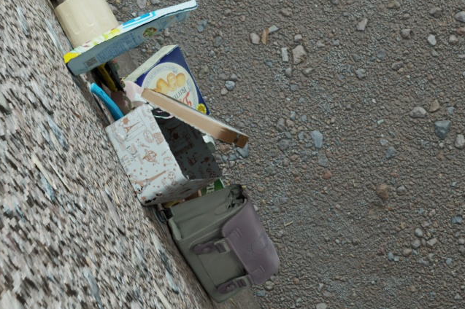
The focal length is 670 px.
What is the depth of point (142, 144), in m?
1.036
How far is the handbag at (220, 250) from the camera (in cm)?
115.4
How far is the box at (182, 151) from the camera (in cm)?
97.8
